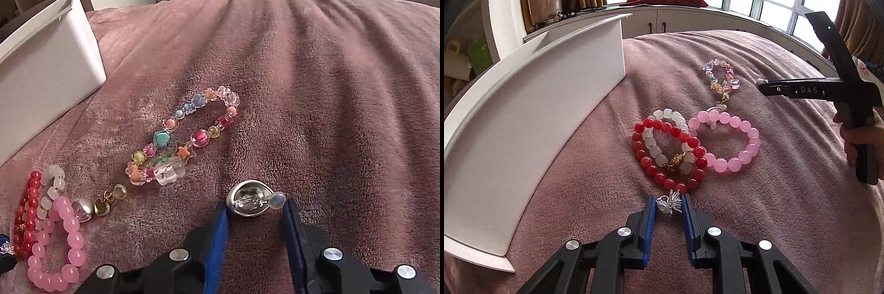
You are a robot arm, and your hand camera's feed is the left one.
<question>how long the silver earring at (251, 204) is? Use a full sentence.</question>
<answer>Measured end to end, the silver earring at (251, 204) is approximately 3.0 centimetres.</answer>
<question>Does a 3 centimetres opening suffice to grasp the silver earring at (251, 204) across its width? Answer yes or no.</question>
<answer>yes</answer>
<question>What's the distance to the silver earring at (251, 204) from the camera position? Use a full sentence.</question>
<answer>The distance between the lens and the silver earring at (251, 204) is 12.0 centimetres.</answer>
